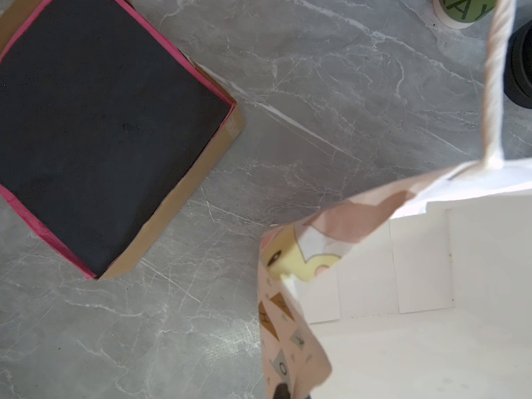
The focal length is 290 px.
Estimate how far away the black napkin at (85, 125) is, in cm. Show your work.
Real span ≈ 19.3 cm
Edges: (20, 200), (158, 43)
Span in pixels = √((158 − 20)² + (200 − 43)²) = 209 px
Distance from the camera = focal length × real span / span in pixels = 290 × 19.3 / 209 = 26.8 cm
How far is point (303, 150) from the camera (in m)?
0.335
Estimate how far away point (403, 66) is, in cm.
33.9
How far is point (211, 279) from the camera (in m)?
0.332
